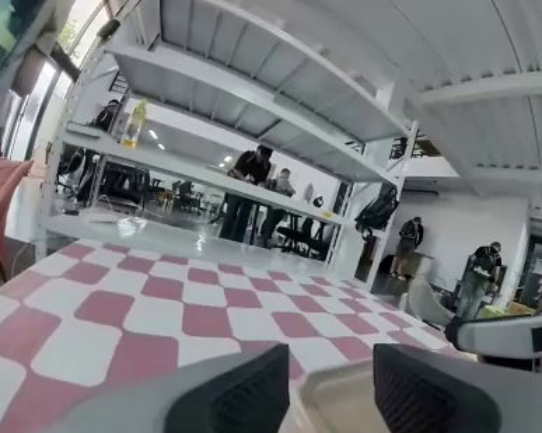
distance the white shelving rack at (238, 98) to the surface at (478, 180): 14.7ft
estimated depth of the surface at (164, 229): 4.5ft
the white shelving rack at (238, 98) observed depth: 3.6ft
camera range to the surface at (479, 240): 10.3ft
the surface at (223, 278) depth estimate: 1.6ft
